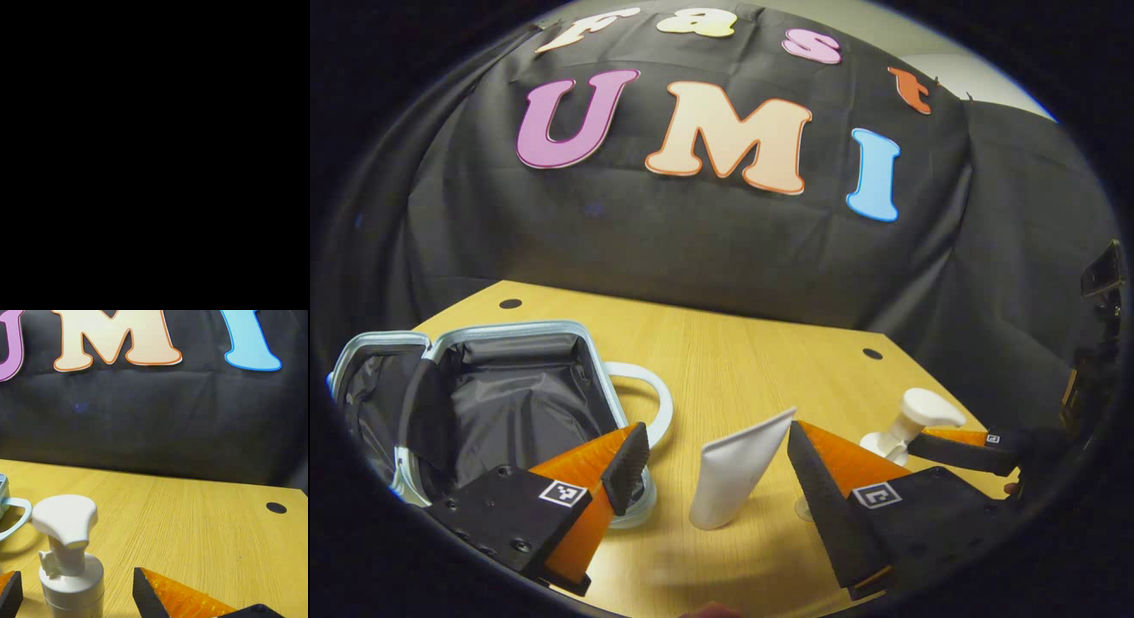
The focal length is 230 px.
Prompt: Is the white pump bottle seen at <69, 588> farther from the camera than the spot at pixel <201, 536>, or is it the other way around? Format: JSON
Response: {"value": "spot at pixel <201, 536>"}

Prompt: Measure the spot at pixel <271, 510> to the white pump bottle seen at <69, 588>, straight line. Give it in cm. Format: JSON
Response: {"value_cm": 49.5}

Prompt: Along the optical axis, what's the offset from the spot at pixel <271, 510> to the spot at pixel <88, 386>? Give it in cm. Format: JSON
Response: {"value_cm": 11.3}

Prompt: Give the depth of the spot at pixel <72, 537> relative to the camera. Give it in cm. Format: JSON
Response: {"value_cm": 9.3}

Prompt: Measured from the camera, is the spot at pixel <149, 554> farther than the spot at pixel <226, 476>? Format: JSON
Response: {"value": false}

Prompt: How far back from the lens is the spot at pixel <124, 502>? Give it in cm. Format: JSON
Response: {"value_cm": 49.1}

Prompt: How long would a straight line from the spot at pixel <149, 554> to the spot at pixel <226, 476> be? Give it in cm. Format: JSON
Response: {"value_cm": 39.6}

Prompt: So how far is the spot at pixel <201, 536> from the spot at pixel <124, 502>? Give it in cm. Format: JSON
Response: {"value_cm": 19.5}

